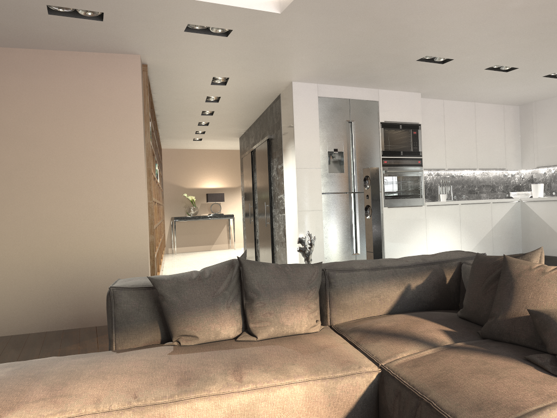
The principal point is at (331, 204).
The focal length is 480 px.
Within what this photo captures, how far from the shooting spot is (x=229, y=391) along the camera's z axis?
171cm

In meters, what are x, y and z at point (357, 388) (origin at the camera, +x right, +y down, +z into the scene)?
(0.10, 0.71, 1.83)

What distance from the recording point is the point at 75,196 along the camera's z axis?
14.2 feet

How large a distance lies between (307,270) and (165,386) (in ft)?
3.00

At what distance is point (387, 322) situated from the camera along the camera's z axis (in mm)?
2368

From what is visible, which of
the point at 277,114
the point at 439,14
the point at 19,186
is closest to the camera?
the point at 439,14

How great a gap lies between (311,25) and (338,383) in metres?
3.02

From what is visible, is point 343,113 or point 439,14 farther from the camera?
point 343,113

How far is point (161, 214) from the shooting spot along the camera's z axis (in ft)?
30.1

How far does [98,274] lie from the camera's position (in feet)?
14.3

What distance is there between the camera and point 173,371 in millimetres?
1817

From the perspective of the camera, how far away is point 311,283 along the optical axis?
7.87 ft

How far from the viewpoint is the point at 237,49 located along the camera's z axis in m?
4.46

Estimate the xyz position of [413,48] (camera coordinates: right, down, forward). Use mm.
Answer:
(795, -1504, 4631)

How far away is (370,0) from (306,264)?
211 cm

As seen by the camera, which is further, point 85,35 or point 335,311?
point 85,35

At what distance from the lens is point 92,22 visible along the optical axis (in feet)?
12.1

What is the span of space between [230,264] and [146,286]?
0.42 m

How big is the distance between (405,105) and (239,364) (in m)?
5.15

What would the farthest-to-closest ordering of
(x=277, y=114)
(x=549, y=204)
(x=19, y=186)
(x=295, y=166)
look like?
1. (x=549, y=204)
2. (x=277, y=114)
3. (x=295, y=166)
4. (x=19, y=186)

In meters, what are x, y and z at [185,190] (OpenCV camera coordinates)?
(-3.53, -0.34, 11.59)

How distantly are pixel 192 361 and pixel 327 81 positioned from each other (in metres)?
4.40

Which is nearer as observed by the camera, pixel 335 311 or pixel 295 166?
pixel 335 311
